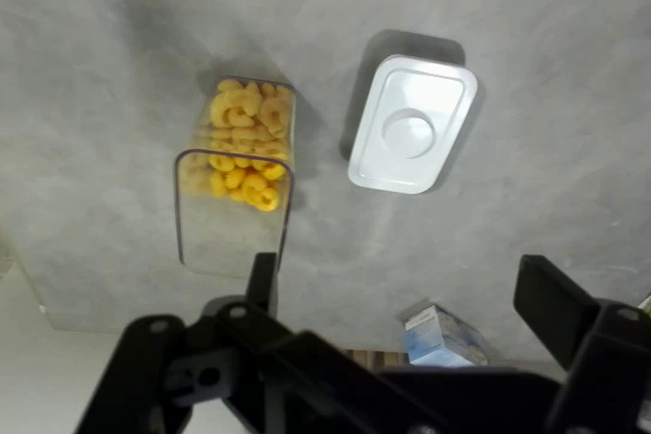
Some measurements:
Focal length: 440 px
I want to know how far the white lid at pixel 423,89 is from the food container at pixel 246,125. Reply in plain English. The white lid at pixel 423,89 and the food container at pixel 246,125 sit about 18.7 cm from each other.
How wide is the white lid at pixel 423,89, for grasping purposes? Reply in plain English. A grasp on the white lid at pixel 423,89 requires a jaw opening of about 10.8 cm.
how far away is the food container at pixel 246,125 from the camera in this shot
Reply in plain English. The food container at pixel 246,125 sits 46.4 cm from the camera.
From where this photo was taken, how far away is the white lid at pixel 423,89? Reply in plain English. In this image, the depth of the white lid at pixel 423,89 is roughly 45.6 cm.
